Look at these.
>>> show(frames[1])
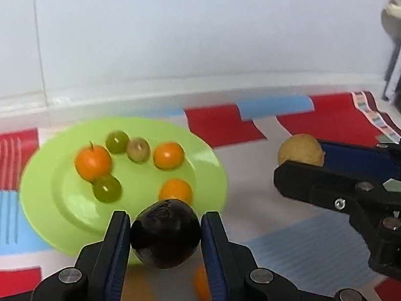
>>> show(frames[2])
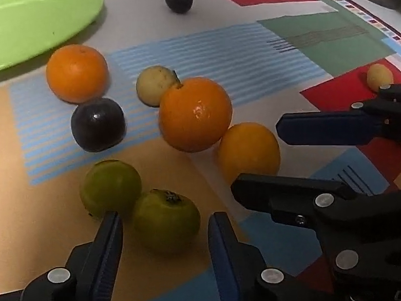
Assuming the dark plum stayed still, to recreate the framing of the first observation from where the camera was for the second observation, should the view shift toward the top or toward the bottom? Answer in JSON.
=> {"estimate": "toward the top"}
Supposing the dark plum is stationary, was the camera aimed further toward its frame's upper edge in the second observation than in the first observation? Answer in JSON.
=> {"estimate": "no"}
